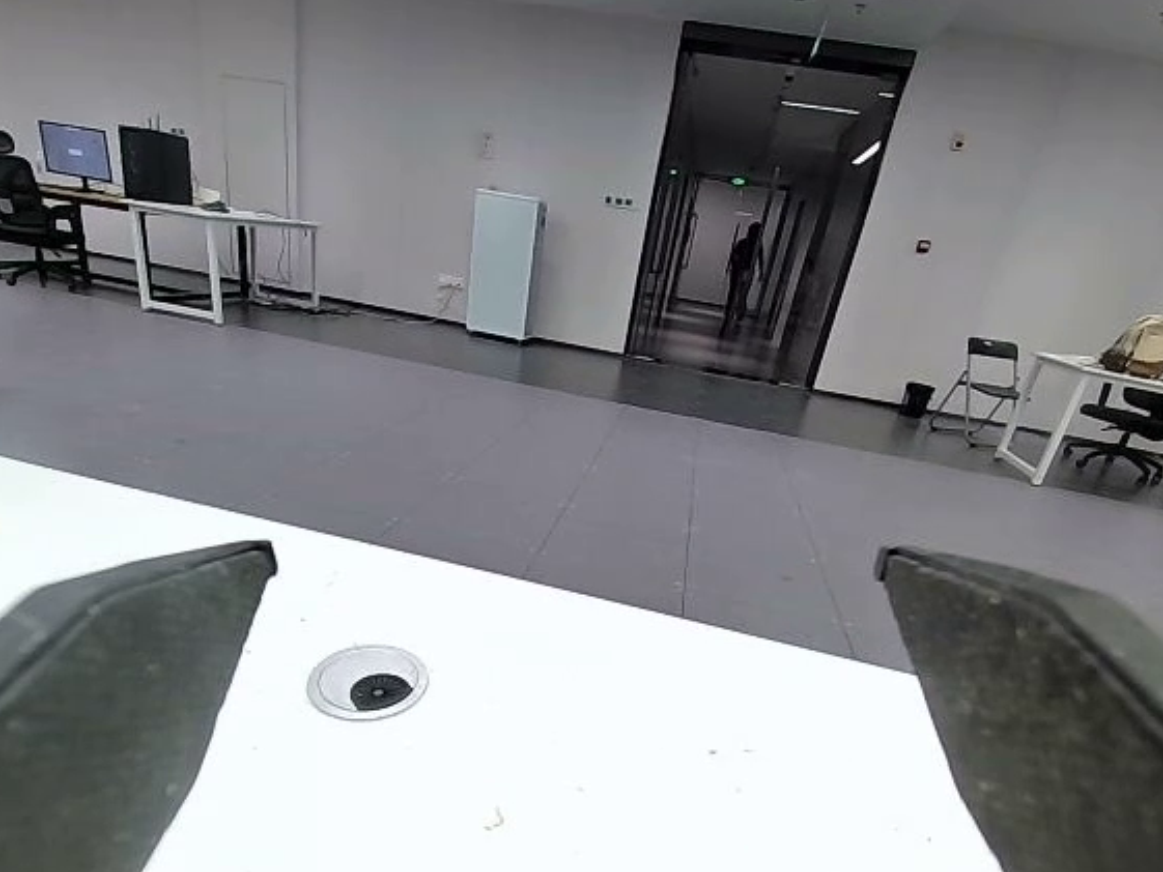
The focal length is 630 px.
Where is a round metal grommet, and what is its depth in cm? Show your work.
Position in the image: (359, 682)
Edges: (309, 683), (426, 683)
Size in pixels = 426 - 309 = 117 px
Real size ~ 5.6 cm
Depth = focal length * real size / size in pixels = 630 * 5.6 / 117 = 30.2 cm
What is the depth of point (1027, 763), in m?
0.066
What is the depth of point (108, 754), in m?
0.063
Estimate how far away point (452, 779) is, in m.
0.275
